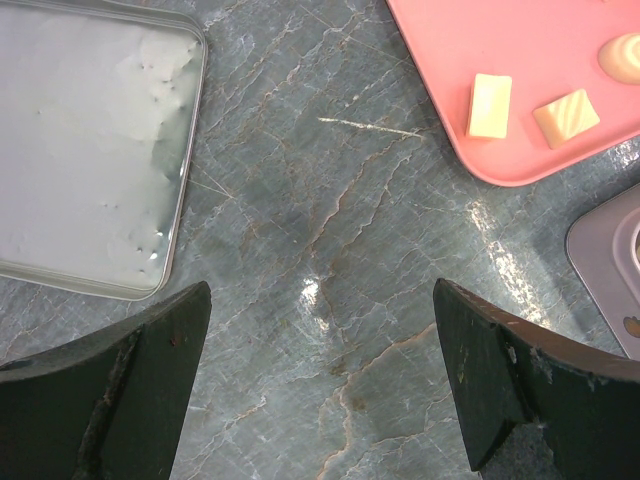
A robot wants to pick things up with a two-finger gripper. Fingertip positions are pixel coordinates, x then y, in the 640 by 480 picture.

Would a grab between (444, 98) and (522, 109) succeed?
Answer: Yes

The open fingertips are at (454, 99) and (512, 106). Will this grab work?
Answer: Yes

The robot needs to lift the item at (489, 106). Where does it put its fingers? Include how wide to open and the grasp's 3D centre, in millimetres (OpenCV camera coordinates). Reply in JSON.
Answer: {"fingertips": [[455, 82], [506, 146]], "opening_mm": 51, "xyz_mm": [95, -78, 239]}

